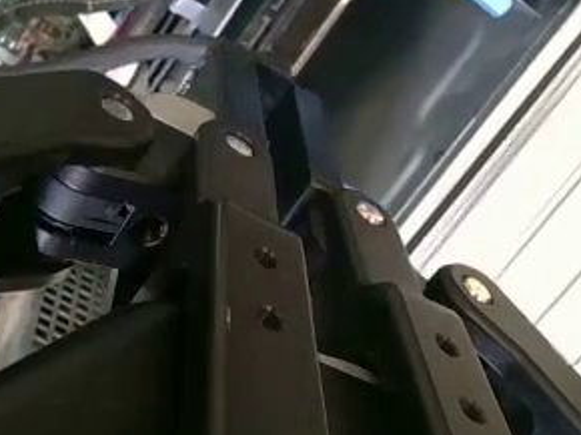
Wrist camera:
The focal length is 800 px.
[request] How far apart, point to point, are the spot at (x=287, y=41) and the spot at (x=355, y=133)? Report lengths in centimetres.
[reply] ~7.1 cm
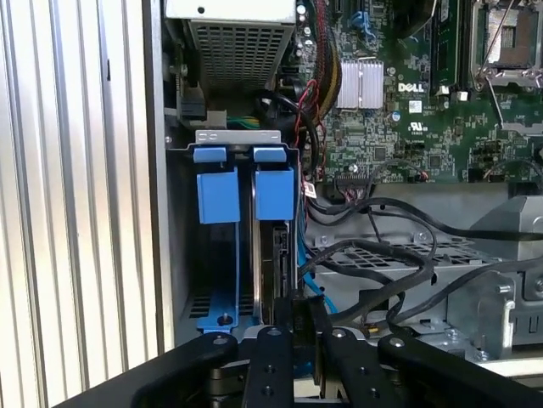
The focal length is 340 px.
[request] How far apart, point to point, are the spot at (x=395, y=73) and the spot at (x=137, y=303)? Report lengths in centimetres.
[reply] ~32.8 cm
